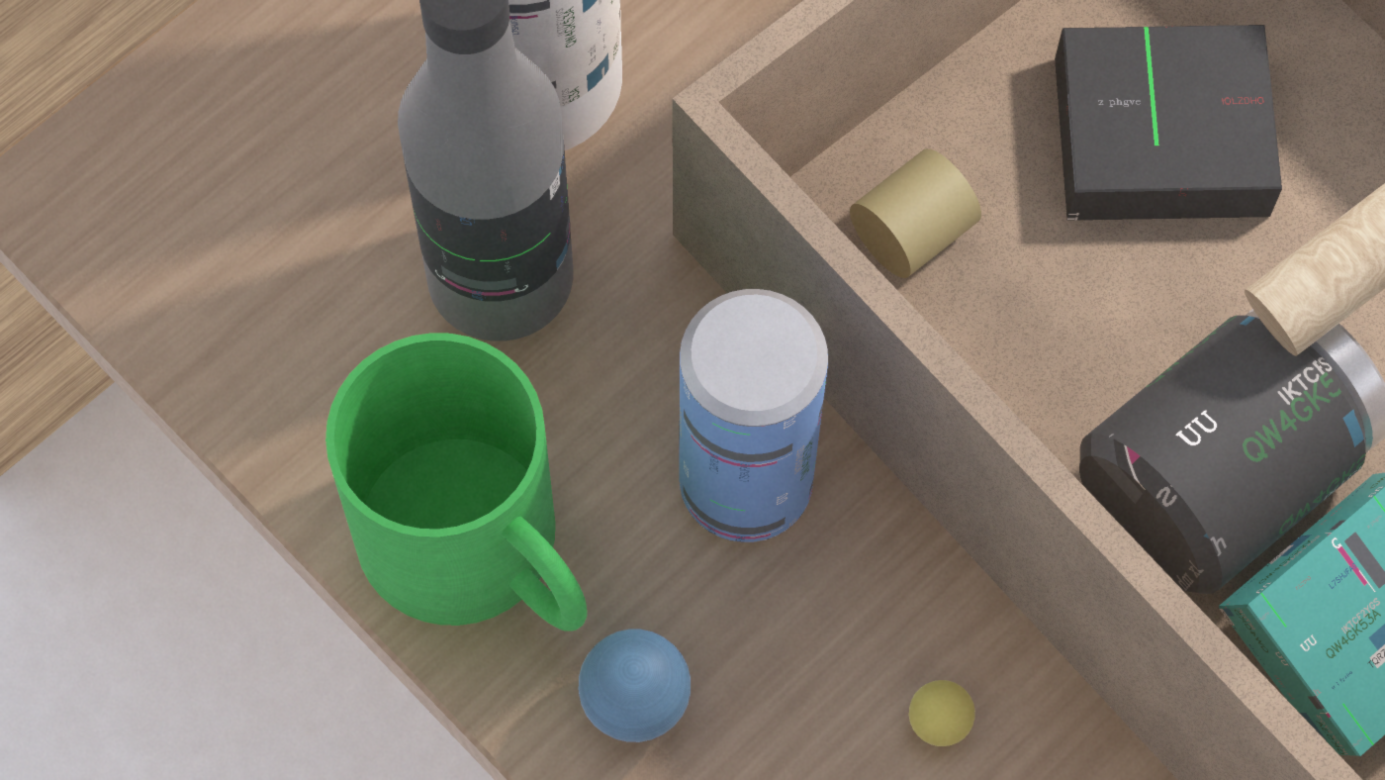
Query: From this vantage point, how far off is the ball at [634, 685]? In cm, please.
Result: ~110.3 cm.
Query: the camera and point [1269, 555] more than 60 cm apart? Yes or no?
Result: Yes.
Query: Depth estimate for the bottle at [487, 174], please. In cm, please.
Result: ~106.6 cm.
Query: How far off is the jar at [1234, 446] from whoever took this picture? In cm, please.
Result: ~110.0 cm.
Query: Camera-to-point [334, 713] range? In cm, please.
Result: ~197.0 cm.
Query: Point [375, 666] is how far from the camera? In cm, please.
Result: ~198.3 cm.
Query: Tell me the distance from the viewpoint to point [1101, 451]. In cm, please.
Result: ~111.6 cm.
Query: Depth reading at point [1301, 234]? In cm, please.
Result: ~121.7 cm.
